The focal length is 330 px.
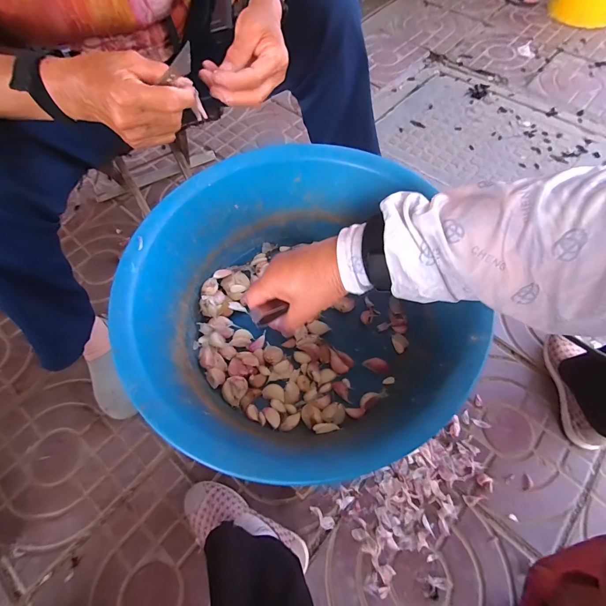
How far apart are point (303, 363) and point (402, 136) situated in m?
0.969

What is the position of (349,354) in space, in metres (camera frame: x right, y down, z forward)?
(0.058, 0.065, 0.421)

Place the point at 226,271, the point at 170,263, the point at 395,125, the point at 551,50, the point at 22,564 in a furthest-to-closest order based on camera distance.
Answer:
1. the point at 551,50
2. the point at 395,125
3. the point at 22,564
4. the point at 226,271
5. the point at 170,263

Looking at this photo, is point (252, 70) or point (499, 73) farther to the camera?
point (499, 73)

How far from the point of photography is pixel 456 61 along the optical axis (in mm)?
1253

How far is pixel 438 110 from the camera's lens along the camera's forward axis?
1.139 m

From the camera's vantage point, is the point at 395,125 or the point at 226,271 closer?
the point at 226,271

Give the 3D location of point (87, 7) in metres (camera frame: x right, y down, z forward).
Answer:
(-0.276, -0.377, 0.428)

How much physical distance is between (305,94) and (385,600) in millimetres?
863

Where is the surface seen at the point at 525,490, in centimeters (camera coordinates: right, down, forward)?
(40.1, 33.7, 60.2)

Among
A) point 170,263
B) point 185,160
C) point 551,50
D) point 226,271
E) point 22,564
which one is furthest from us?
point 551,50

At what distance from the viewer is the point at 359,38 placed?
21.39 inches

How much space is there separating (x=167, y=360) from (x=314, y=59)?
20.73 inches

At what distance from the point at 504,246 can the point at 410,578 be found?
58.8 centimetres

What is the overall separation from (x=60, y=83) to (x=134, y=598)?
75.0 cm

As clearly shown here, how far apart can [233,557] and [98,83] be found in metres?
0.544

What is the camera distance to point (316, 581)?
553 millimetres

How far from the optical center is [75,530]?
1.929ft

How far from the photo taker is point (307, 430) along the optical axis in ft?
1.210

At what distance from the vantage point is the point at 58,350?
20.72 inches

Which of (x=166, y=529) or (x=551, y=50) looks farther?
(x=551, y=50)

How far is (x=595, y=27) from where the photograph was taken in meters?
1.327

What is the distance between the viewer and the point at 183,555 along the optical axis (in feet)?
1.858
